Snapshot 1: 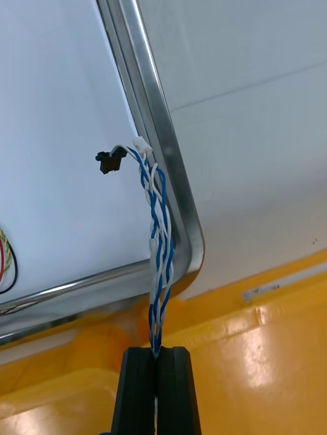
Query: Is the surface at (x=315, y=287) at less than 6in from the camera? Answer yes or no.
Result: No.
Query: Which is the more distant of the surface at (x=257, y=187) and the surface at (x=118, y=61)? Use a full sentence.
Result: In terms of distance to the camera, between the surface at (x=257, y=187) and the surface at (x=118, y=61) the larger belongs to the surface at (x=257, y=187).
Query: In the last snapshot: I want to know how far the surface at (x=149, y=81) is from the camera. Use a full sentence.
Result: The estimated depth of the surface at (x=149, y=81) from the camera is 7.1in.
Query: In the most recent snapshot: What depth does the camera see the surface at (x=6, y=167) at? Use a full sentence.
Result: The z-distance from the camera to the surface at (x=6, y=167) is 8.2in.
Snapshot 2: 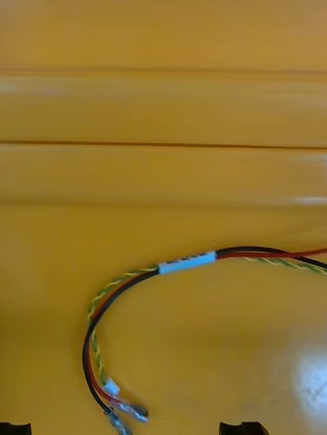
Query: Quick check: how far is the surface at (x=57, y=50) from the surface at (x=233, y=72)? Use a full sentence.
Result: A string stretched from the surface at (x=57, y=50) to the surface at (x=233, y=72) would measure 2.6in.
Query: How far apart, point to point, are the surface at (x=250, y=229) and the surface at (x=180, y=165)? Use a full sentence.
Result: The surface at (x=180, y=165) lies at a distance from the surface at (x=250, y=229) of about 3.3in.
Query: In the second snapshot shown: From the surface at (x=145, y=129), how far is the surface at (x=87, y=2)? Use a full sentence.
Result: A straight line from the surface at (x=145, y=129) to the surface at (x=87, y=2) would be 3.1in long.
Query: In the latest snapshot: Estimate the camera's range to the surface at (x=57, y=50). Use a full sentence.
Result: The range from the camera to the surface at (x=57, y=50) is 6.0in.
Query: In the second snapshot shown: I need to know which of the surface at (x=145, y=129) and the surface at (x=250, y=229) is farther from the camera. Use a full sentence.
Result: Comparing the surface at (x=145, y=129) with the surface at (x=250, y=229), the object at greater depth is the surface at (x=250, y=229).
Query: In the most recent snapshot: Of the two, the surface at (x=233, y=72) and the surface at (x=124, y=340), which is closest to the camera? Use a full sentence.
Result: In the comparison between the surface at (x=233, y=72) and the surface at (x=124, y=340), the closer to the camera is the surface at (x=233, y=72).
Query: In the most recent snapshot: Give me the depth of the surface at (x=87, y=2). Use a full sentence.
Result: The z-distance from the camera to the surface at (x=87, y=2) is 5.9in.
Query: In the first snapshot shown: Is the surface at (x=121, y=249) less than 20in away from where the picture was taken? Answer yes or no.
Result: Yes.
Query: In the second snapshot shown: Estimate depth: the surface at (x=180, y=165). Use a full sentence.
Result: Seen from the camera, the surface at (x=180, y=165) lies at a depth of 4.0in.
